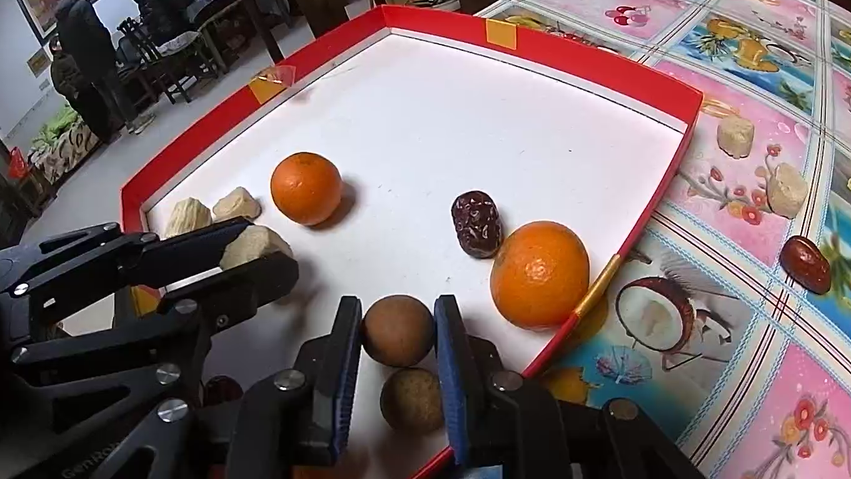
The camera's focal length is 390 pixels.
Would a 2 inches gap between the fingers be too small for the dark red date at (476, 224)?
No.
In the wrist camera's frame, what's the left/right, up/down and forward/back translation from the red-rimmed white tray at (542, 41) to the dark red date at (476, 224)?
Left 2.3 inches, down 4.2 inches, back 2.5 inches.
